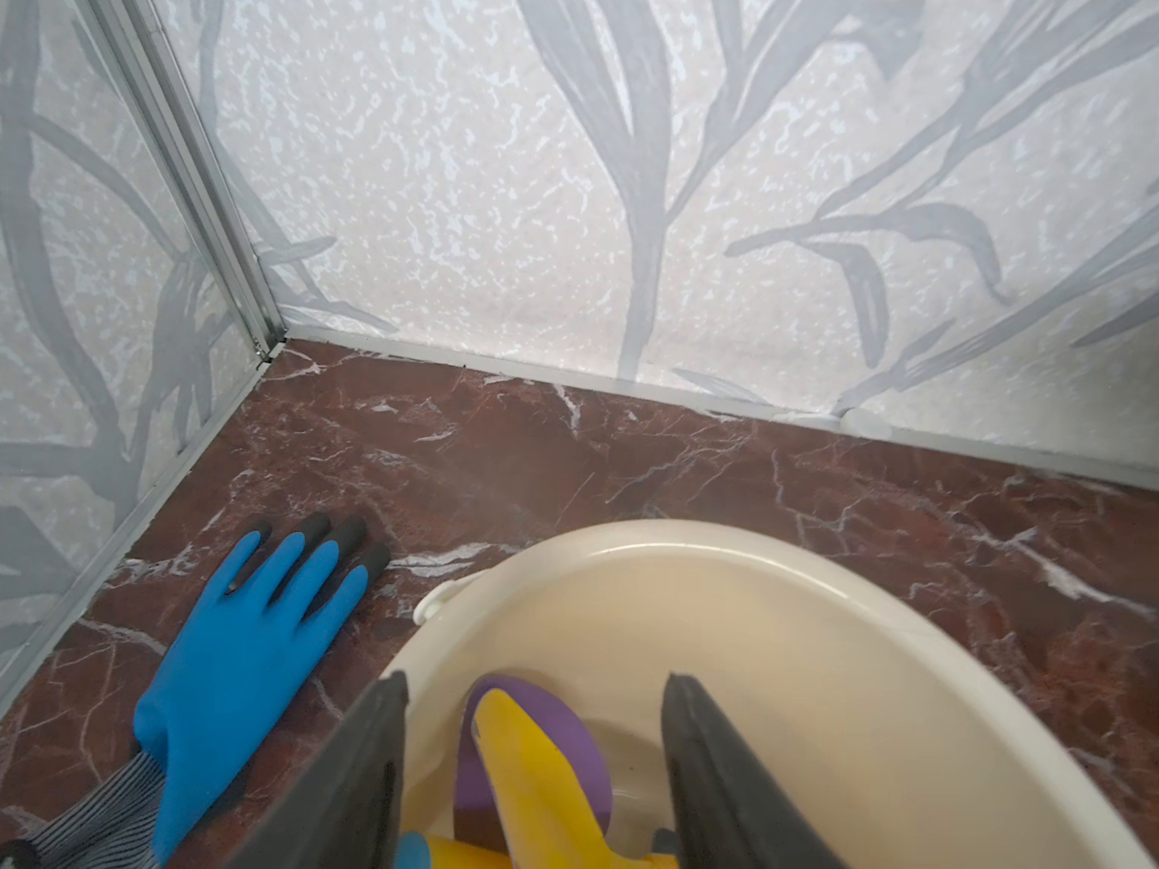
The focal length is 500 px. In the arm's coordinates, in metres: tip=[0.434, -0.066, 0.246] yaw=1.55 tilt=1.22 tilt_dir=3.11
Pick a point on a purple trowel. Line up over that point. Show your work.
Purple trowel: pixel (477, 817)
Going straight down, the gripper lands at: (522, 789)
Error right in the picture ≈ -0.014 m
Error up in the picture ≈ -0.005 m
Picture right, in the arm's axes = (cos(yaw), sin(yaw)) = (cos(1.55), sin(1.55)) = (0.021, 1.000)
Picture up, in the arm's axes = (-sin(yaw), cos(yaw)) = (-1.000, 0.021)
Move = error right × picture right + error up × picture up = -0.014 × (0.021, 1.000) + (-0.005) × (-1.000, 0.021) = (0.005, -0.014) m
Target = tip + move = (0.434, -0.066) + (0.005, -0.014) = (0.439, -0.080) m
Distance to move = √(0.005² + (-0.014)²) = 0.015 m
Already lined up (within 0.02 m)? 0.015 < 0.02, so yes
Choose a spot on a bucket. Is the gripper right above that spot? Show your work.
Bucket: pixel (920, 767)
Going straight down, the gripper lands at: (522, 789)
Error right in the picture ≈ 0.132 m
Error up in the picture ≈ 0.006 m
Picture right, in the arm's axes = (cos(yaw), sin(yaw)) = (cos(1.55), sin(1.55)) = (0.021, 1.000)
Picture up, in the arm's axes = (-sin(yaw), cos(yaw)) = (-1.000, 0.021)
Move = error right × picture right + error up × picture up = 0.132 × (0.021, 1.000) + 0.006 × (-1.000, 0.021) = (-0.003, 0.132) m
Target = tip + move = (0.434, -0.066) + (-0.003, 0.132) = (0.431, 0.066) m
Distance to move = √((-0.003)² + 0.132²) = 0.132 m
Lined up (within 0.02 m)? 0.132 ≥ 0.02, so no
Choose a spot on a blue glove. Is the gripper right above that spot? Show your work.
Blue glove: pixel (247, 649)
Going straight down, the gripper lands at: (522, 789)
Error right in the picture ≈ -0.159 m
Error up in the picture ≈ 0.081 m
Picture right, in the arm's axes = (cos(yaw), sin(yaw)) = (cos(1.55), sin(1.55)) = (0.021, 1.000)
Picture up, in the arm's axes = (-sin(yaw), cos(yaw)) = (-1.000, 0.021)
Move = error right × picture right + error up × picture up = -0.159 × (0.021, 1.000) + 0.081 × (-1.000, 0.021) = (-0.084, -0.157) m
Target = tip + move = (0.434, -0.066) + (-0.084, -0.157) = (0.350, -0.223) m
Distance to move = √((-0.084)² + (-0.157)²) = 0.178 m
Lined up (within 0.02 m)? 0.178 ≥ 0.02, so no
